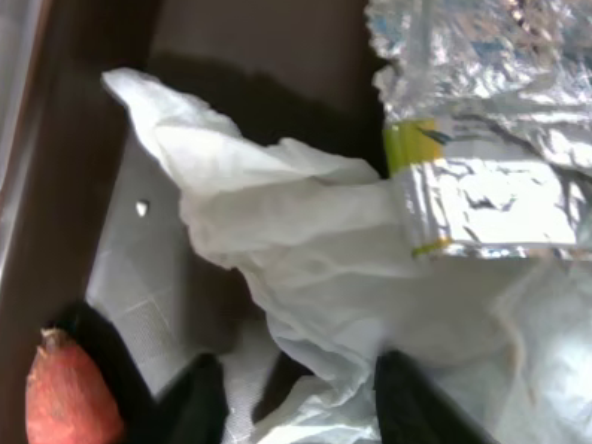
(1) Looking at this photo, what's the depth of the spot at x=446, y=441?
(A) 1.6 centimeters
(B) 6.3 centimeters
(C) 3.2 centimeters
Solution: (B)
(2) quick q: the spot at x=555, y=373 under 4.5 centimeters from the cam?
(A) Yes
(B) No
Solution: (B)
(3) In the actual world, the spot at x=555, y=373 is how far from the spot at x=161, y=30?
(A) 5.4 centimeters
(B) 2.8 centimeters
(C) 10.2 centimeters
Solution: (C)
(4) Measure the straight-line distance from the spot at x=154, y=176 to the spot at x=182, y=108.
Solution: 1.6 centimeters.
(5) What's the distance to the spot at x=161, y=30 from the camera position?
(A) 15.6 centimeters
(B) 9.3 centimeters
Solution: (B)
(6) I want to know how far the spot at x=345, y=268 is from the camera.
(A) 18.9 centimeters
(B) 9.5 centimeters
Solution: (B)
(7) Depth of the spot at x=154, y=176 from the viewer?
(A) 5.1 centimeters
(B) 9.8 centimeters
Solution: (B)
